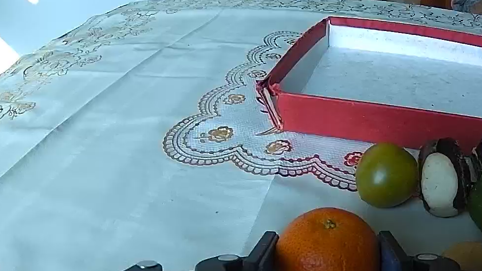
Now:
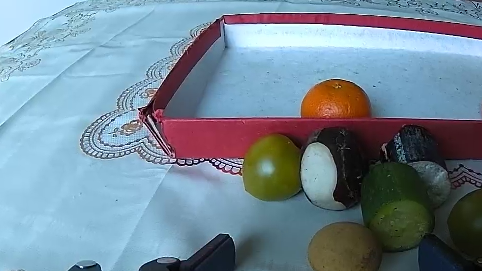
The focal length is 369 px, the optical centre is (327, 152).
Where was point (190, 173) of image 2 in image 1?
[296, 185]
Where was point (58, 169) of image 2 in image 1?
[140, 172]
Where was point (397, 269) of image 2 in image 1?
out of view
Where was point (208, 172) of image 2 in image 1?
[315, 185]
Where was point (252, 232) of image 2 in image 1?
hidden
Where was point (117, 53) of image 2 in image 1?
[188, 55]
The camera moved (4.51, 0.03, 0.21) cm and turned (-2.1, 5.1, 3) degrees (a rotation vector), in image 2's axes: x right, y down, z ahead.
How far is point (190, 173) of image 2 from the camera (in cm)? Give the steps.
Same point in image 1: (296, 185)
Lens distortion: too large to triangulate
Depth: about 20.6 cm
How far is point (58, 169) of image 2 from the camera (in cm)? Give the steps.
Same point in image 1: (140, 172)
Lens distortion: too large to triangulate
Depth: about 20.0 cm
